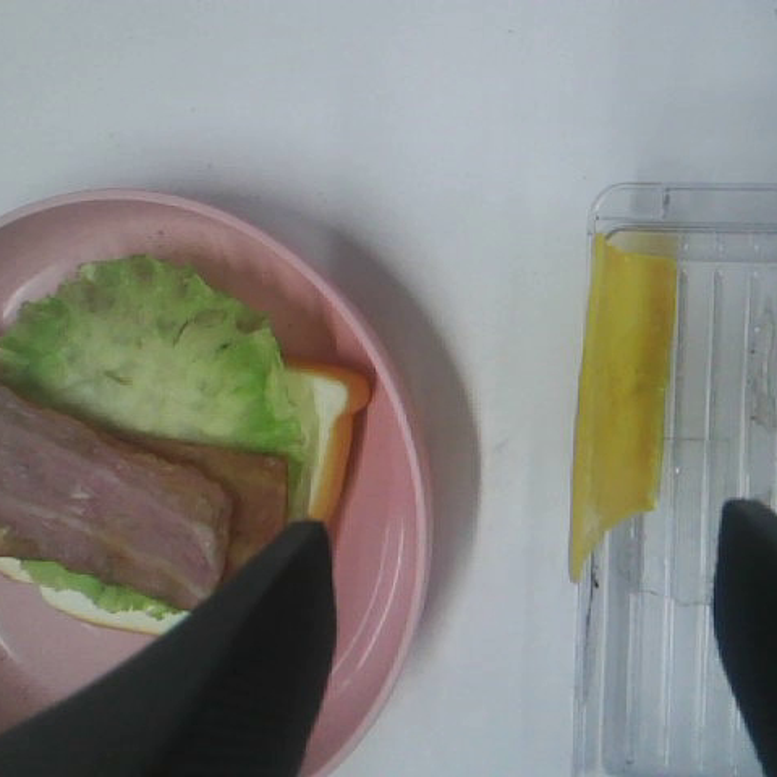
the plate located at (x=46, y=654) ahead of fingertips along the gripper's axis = 0.14 meters
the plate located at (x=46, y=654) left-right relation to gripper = Left
